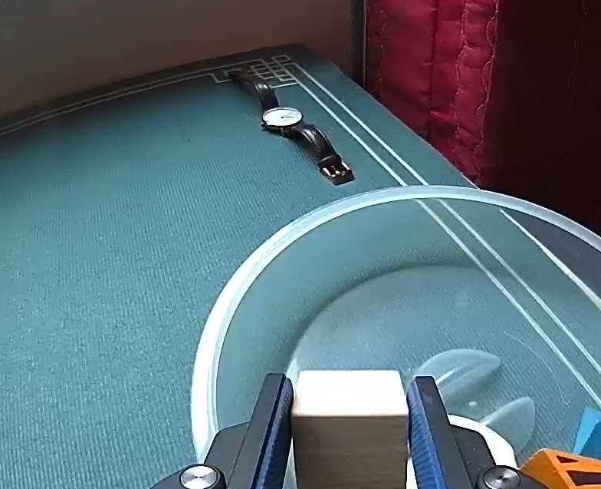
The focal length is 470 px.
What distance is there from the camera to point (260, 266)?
211mm

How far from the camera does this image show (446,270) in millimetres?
252

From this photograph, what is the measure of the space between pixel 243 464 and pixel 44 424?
0.503 ft

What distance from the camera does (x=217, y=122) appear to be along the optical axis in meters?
0.372

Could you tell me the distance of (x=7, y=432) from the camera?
17.9cm

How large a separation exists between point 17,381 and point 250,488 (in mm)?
184

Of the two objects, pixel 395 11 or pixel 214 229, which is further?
pixel 395 11

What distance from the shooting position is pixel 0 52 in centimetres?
36.3

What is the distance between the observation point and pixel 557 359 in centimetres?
20.6

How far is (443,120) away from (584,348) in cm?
21.1

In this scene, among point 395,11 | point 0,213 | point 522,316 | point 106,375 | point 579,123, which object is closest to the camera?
point 106,375

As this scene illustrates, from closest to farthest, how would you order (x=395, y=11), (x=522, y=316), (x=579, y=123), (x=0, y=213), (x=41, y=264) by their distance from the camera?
(x=522, y=316) < (x=41, y=264) < (x=0, y=213) < (x=579, y=123) < (x=395, y=11)

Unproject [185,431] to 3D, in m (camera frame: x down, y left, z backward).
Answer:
(0.078, 0.051, -0.187)

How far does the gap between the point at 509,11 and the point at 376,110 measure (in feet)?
0.488

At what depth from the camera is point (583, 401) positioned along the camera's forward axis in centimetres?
18.8

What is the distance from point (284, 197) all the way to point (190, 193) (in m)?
0.062

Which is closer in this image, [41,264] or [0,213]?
[41,264]

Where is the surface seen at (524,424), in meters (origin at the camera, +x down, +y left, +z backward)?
(0.080, -0.099, -0.182)

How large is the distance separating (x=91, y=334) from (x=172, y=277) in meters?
0.054

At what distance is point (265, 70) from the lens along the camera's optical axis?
1.454 ft

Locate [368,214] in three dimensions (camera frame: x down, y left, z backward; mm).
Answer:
(-16, -35, -243)

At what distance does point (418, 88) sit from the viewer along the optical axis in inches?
14.53

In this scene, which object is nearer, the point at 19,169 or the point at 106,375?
the point at 106,375
